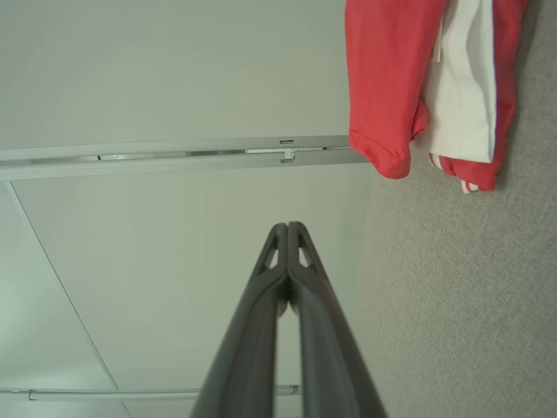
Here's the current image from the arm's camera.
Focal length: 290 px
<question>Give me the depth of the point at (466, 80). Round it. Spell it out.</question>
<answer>fifteen centimetres</answer>
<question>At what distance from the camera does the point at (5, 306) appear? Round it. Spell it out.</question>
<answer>seventy-four centimetres</answer>
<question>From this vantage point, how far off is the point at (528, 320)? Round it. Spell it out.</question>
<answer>thirteen centimetres</answer>
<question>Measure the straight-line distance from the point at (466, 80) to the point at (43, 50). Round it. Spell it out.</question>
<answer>sixty-six centimetres</answer>
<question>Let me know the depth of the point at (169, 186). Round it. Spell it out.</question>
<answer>sixty-two centimetres</answer>
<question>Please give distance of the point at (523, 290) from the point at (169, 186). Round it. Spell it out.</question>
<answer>sixty-one centimetres</answer>
